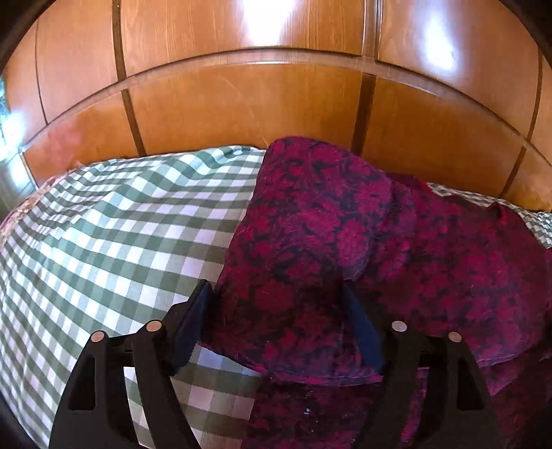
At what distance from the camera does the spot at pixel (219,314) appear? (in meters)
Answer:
0.098 meters.
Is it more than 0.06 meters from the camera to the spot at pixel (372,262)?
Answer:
Yes.
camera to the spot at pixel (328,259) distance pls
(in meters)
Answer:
0.117 meters.
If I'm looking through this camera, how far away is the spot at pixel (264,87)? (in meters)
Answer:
0.244 meters.
